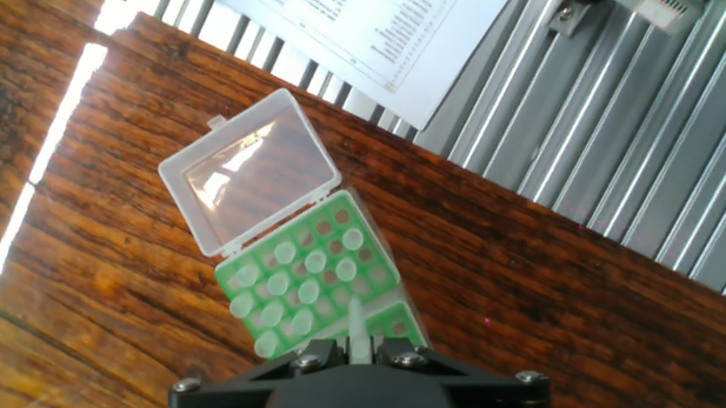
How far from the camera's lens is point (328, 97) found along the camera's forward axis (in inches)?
21.13

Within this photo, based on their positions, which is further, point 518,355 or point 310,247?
point 518,355

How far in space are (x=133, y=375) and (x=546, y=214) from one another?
1.529 ft

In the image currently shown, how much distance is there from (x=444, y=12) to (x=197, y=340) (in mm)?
422

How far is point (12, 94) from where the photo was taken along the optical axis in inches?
21.51

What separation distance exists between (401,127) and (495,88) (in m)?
0.101

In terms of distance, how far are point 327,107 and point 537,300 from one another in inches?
11.54

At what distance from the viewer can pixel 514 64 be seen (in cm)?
52.8

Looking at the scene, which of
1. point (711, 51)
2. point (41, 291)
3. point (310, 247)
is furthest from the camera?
point (41, 291)

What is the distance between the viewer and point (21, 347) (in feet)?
1.887

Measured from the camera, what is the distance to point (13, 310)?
571 mm

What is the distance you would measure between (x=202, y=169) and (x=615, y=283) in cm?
42.3

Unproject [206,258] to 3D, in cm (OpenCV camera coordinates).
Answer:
(-16.3, 5.6, 55.8)

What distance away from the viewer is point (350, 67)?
53.1 cm

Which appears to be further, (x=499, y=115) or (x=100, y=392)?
(x=100, y=392)

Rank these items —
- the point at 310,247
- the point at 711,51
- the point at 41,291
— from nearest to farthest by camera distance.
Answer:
1. the point at 310,247
2. the point at 711,51
3. the point at 41,291

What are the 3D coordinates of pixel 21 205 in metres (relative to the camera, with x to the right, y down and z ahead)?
(-0.354, 0.001, 0.559)

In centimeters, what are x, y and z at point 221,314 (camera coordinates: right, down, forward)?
(-14.9, 11.6, 56.4)

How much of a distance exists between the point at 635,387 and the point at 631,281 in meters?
0.113

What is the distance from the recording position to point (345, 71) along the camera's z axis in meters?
0.532

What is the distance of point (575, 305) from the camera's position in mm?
550

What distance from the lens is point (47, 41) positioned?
540 mm

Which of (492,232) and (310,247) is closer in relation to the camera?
(310,247)
